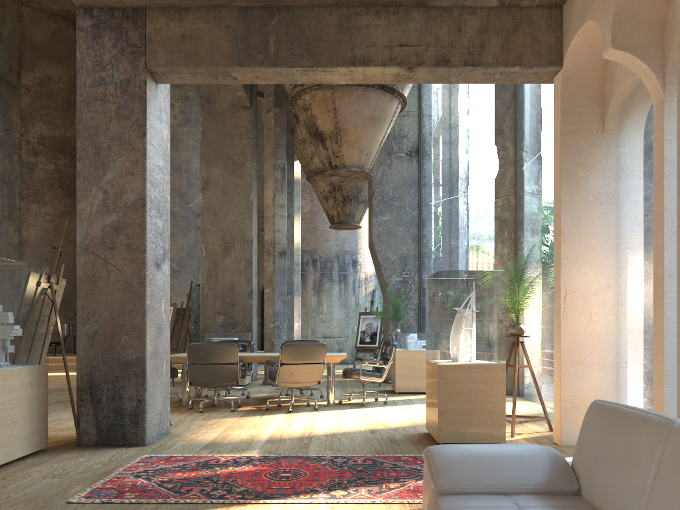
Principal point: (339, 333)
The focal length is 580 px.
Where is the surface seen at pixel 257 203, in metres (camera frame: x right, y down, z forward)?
(-2.74, -4.35, 19.49)

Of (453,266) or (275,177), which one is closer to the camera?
(275,177)

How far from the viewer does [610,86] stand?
5.03 m

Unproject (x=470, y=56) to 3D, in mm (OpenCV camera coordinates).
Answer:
(1142, -2432, 5109)

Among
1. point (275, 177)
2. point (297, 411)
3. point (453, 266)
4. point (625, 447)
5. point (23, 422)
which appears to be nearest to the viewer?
point (625, 447)

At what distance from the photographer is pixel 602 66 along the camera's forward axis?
509 centimetres

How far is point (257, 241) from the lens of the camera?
19489 mm

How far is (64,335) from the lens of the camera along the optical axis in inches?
663

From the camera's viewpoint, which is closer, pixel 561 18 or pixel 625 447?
pixel 625 447

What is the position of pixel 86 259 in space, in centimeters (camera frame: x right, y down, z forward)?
(-222, -65, 512)

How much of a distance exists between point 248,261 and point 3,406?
26.5 ft

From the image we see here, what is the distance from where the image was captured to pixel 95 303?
202 inches

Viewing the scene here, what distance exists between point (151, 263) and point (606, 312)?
161 inches

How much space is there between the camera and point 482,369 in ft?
16.8

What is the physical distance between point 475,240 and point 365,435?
103ft

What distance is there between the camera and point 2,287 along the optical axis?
132ft

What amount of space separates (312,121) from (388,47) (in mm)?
4561

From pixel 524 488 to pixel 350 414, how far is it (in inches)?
195

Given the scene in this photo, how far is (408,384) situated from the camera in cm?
956

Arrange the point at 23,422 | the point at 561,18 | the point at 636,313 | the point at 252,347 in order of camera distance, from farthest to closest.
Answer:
the point at 636,313 > the point at 252,347 > the point at 561,18 > the point at 23,422

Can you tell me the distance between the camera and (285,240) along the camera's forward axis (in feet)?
37.2

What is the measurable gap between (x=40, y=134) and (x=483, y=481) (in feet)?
68.8
